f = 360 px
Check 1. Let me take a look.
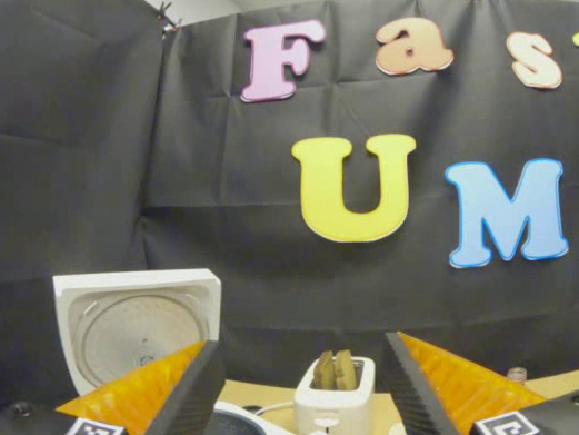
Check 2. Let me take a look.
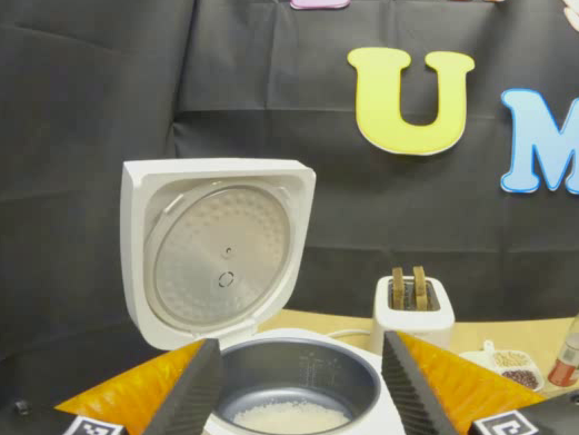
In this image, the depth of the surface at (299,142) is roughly 929 millimeters.
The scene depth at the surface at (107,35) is 707 millimeters.
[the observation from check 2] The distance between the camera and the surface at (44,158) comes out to 618 millimeters.
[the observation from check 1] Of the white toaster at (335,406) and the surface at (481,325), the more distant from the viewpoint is the surface at (481,325).
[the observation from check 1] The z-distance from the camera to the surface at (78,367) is 389 millimeters.
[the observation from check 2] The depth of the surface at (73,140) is 687 millimeters.
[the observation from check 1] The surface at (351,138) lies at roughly 981 millimeters from the camera.
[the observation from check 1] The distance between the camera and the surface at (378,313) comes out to 910 millimeters.
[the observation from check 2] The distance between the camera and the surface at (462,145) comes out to 837 millimeters.
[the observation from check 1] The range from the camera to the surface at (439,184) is 902 millimeters.
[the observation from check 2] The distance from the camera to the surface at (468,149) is 835 millimeters.
